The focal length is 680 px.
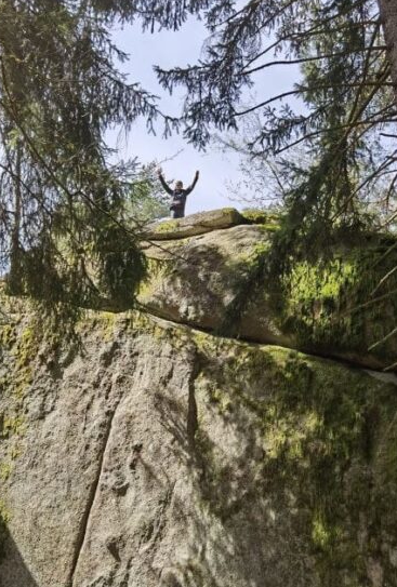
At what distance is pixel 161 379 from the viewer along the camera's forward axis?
26.9 ft

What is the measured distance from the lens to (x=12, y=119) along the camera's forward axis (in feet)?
18.9

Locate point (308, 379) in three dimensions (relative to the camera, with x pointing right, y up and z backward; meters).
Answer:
(1.23, -0.97, -7.59)

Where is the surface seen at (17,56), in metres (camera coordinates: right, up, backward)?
(-1.49, 1.95, -5.75)

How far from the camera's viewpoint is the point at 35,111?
6.14 meters

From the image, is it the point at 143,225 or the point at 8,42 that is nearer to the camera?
the point at 8,42

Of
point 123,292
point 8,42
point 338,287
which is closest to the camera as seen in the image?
point 8,42

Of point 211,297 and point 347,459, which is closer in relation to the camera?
point 347,459

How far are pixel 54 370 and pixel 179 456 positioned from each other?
2.21 metres

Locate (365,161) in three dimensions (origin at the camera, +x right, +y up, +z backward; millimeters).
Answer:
(1981, 1562, -8184)

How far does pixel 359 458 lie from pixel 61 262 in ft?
11.9

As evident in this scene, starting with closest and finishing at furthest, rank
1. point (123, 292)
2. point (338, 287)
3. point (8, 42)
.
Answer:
point (8, 42) → point (123, 292) → point (338, 287)

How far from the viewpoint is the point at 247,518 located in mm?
7110

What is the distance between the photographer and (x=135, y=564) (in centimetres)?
743

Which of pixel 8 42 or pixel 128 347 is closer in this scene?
pixel 8 42

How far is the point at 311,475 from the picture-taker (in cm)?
706

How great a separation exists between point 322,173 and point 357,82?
1153mm

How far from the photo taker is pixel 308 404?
7.43 meters

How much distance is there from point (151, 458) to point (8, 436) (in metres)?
2.11

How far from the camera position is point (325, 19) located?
724 cm

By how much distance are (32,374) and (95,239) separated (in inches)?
124

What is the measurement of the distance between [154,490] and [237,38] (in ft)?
17.1

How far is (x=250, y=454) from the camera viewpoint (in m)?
7.39
